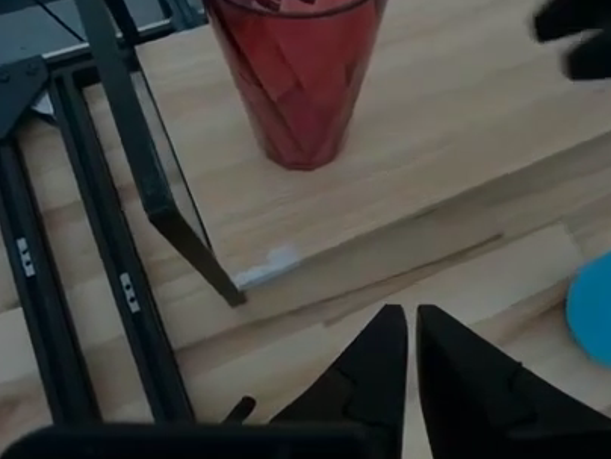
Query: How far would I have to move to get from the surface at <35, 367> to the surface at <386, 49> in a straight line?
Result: As the crow flies, the surface at <35, 367> to the surface at <386, 49> is 13.1 inches.
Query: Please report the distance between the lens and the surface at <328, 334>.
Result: Relative to the camera, the surface at <328, 334> sits at a depth of 13.7 inches.
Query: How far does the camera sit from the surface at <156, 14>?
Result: The z-distance from the camera to the surface at <156, 14> is 16.9 inches.
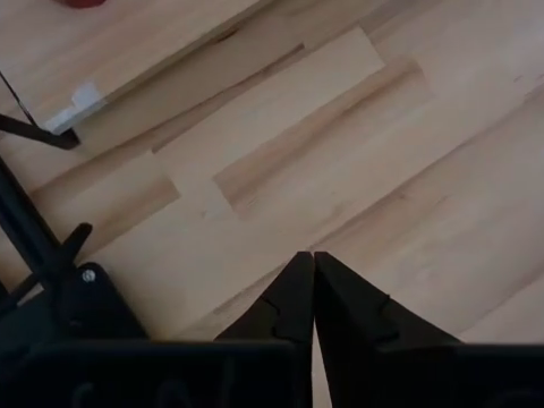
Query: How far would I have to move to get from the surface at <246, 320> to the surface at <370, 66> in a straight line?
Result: As the crow flies, the surface at <246, 320> to the surface at <370, 66> is 11.8 inches.
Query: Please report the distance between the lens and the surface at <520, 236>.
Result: Relative to the camera, the surface at <520, 236> sits at a depth of 12.7 inches.
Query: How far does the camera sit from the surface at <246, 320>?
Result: The z-distance from the camera to the surface at <246, 320> is 2.5 inches.
